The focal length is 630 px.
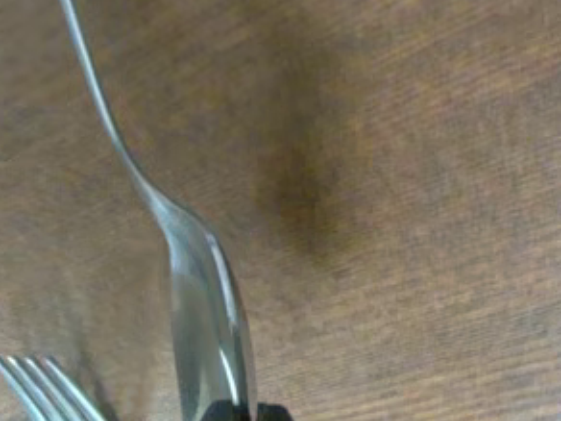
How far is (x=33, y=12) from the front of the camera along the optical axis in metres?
0.155

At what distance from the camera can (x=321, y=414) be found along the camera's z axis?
0.147m

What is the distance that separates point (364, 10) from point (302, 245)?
0.052 meters

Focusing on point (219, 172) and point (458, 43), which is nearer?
point (458, 43)

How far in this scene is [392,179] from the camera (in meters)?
0.133

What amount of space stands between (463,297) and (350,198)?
0.031m

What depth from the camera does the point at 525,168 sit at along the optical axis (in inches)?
4.89

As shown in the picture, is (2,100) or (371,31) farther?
(2,100)

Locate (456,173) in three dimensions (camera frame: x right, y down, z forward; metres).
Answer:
(0.035, -0.007, 0.128)

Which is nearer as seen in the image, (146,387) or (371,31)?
(371,31)

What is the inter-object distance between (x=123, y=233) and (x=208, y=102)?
0.041 metres

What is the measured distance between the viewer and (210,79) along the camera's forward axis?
0.142 meters

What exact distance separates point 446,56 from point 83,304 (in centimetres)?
10.9

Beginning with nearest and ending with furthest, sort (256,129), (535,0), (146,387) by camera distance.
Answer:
(535,0) < (256,129) < (146,387)

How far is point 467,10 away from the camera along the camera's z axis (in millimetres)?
123

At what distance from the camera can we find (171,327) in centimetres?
15.6

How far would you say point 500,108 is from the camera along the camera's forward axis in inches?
4.87

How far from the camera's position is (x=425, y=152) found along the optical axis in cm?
13.0

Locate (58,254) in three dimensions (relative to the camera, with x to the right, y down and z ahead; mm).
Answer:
(-60, 12, 164)

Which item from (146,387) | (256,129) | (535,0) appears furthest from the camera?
(146,387)

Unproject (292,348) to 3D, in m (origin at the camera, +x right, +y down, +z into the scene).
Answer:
(0.003, 0.032, 0.146)

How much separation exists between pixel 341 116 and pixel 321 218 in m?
0.023

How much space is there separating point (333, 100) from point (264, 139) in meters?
0.018
